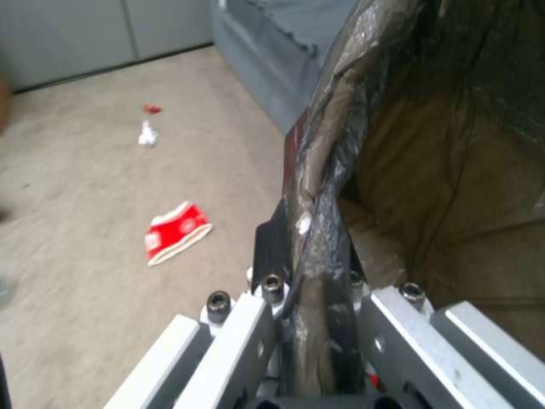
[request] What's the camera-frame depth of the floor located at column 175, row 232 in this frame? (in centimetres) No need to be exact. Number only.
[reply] 72
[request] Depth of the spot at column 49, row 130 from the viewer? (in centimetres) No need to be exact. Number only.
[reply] 103
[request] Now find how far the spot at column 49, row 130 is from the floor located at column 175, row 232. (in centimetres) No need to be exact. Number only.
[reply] 72
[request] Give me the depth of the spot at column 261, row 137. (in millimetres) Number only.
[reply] 982
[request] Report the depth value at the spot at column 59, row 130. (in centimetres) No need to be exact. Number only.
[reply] 103
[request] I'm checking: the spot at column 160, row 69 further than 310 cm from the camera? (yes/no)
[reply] no
